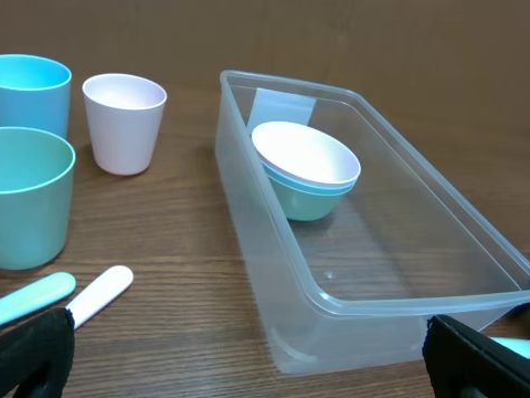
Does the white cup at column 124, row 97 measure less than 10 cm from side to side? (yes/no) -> Yes.
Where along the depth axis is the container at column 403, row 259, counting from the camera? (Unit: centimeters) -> 36.2 cm.
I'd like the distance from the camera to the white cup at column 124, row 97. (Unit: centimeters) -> 37.1 cm.
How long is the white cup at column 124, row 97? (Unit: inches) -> 4.0 in.
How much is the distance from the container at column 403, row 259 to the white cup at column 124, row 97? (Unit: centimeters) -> 33.1 cm.
